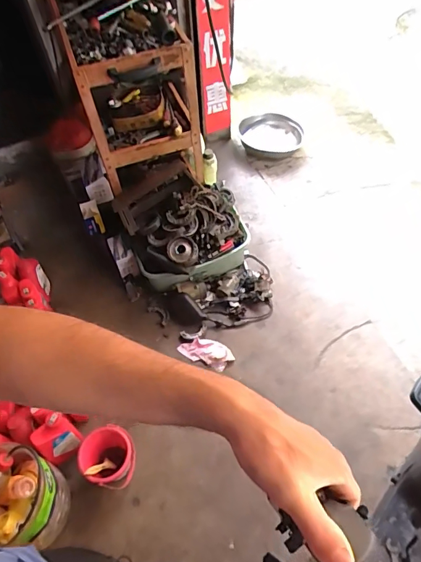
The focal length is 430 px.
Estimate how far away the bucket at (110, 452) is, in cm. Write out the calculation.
Opposite edges: (108, 424), (108, 488)
True span ≈ 19.3 cm
Span in the image = 488 - 424 = 64 px
Distance from the camera = focal length * true span / span in the image = 430 * 19.3 / 64 = 129.7 cm
